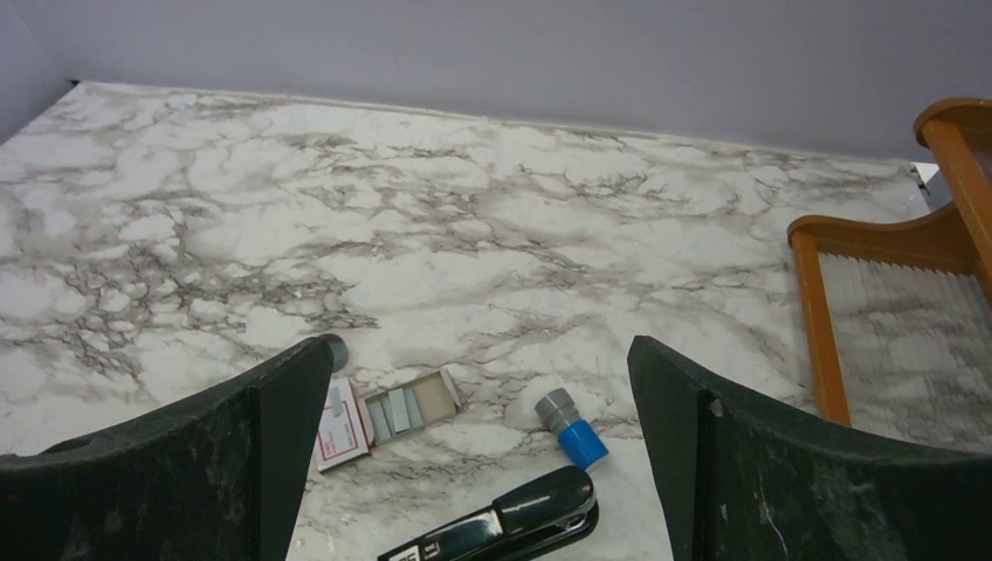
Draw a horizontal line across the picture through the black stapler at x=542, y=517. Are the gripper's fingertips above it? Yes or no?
Yes.
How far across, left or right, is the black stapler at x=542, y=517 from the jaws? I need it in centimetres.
My estimate is 3.2 centimeters to the right.
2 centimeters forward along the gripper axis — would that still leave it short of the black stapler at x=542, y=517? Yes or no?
No
